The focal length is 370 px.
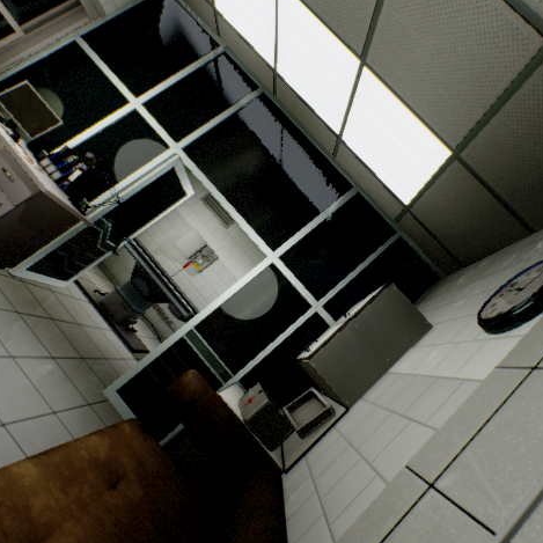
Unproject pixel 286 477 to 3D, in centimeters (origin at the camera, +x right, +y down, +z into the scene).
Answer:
(10, 123, 219)

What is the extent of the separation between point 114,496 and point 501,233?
294 centimetres

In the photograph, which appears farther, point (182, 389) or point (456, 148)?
point (456, 148)

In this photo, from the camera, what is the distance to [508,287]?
5.71ft

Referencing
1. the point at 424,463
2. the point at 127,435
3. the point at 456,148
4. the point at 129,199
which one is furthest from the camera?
the point at 129,199

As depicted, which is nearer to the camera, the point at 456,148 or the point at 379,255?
the point at 456,148

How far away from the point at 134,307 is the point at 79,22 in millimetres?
3456

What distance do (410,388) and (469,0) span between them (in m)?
2.04

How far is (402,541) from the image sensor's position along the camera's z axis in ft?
3.01

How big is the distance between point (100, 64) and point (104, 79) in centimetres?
18

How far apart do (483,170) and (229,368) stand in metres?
2.76

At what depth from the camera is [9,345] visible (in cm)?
288

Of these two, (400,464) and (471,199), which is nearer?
(400,464)

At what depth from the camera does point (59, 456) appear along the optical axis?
4.59 feet

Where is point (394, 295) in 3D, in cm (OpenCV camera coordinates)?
(86, 17, 250)

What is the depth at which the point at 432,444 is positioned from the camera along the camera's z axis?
119 cm

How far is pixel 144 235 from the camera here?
7.75m

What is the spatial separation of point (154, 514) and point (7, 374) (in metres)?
1.60

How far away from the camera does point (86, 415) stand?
3.02 metres

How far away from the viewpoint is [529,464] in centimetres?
78

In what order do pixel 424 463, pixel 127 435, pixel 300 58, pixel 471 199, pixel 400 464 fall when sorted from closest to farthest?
1. pixel 424 463
2. pixel 400 464
3. pixel 127 435
4. pixel 471 199
5. pixel 300 58

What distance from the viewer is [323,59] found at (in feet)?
10.4

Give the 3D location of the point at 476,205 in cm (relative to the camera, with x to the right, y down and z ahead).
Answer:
(162, -52, 276)
